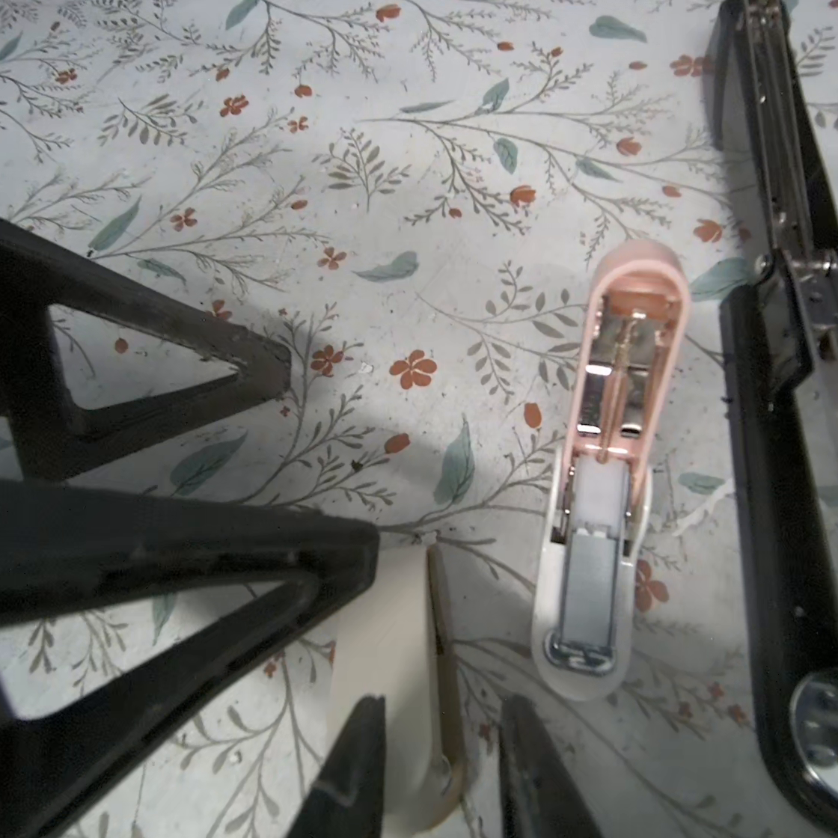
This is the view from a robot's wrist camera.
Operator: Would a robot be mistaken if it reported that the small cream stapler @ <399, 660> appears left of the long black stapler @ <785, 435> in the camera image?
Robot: no
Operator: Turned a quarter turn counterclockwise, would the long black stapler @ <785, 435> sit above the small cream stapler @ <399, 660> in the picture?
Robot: yes
